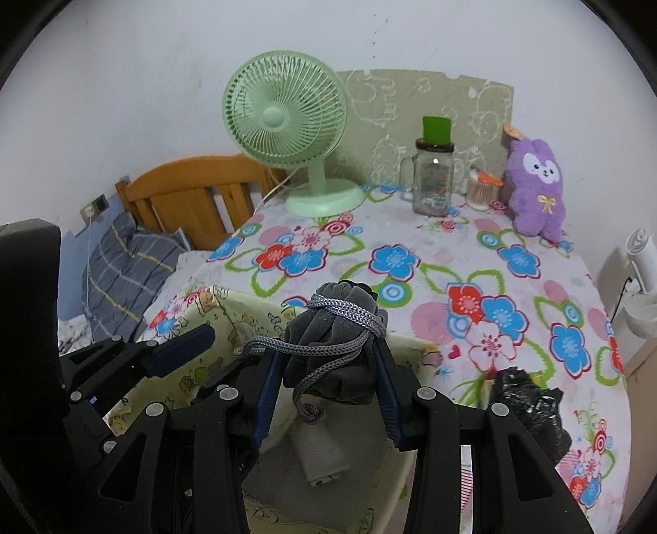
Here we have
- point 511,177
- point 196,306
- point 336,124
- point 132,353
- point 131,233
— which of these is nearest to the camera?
point 132,353

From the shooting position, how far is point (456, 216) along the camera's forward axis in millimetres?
436

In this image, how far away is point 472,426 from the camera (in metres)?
0.063

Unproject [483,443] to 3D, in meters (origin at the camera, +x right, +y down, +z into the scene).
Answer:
(0.052, 0.053, 0.058)

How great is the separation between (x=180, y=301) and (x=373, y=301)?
34.6 cm

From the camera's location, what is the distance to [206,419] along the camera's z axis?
63mm

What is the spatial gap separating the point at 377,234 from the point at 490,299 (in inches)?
8.41

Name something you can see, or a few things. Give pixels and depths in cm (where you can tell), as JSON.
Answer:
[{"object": "small swab jar", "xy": [481, 190], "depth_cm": 42.0}, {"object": "grey drawstring pouch", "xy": [336, 329], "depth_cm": 11.2}, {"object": "green fan", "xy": [287, 123], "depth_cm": 33.1}, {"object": "box", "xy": [229, 304], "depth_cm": 21.1}, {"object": "flowered tablecloth", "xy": [472, 288], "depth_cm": 29.9}, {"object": "glass jar", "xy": [433, 185]}]

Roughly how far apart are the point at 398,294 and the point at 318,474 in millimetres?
228

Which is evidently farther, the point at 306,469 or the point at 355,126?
the point at 355,126

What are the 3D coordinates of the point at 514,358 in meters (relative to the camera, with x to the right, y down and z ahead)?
(0.208, 0.085, 0.214)

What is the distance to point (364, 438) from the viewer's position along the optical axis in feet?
0.580

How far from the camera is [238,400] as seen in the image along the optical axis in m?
0.073

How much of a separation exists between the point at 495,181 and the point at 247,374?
513 mm

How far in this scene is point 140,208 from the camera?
927 millimetres

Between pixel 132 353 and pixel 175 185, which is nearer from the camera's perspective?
pixel 132 353

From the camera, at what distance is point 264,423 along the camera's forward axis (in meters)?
0.074

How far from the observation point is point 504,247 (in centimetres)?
35.2
